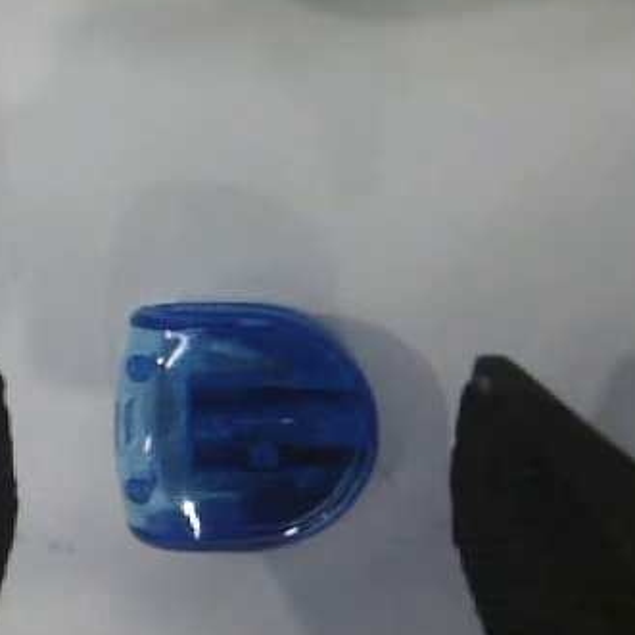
<question>What's the actual width across the glossy blue plastic pencil sharpener @ x=246, y=413 (centimetres)? Leave out the unit.</question>
<answer>4.0</answer>
<question>From this vantage point, how far off is the glossy blue plastic pencil sharpener @ x=246, y=413 (centimetres)? Leave out the unit.</question>
<answer>14.6</answer>
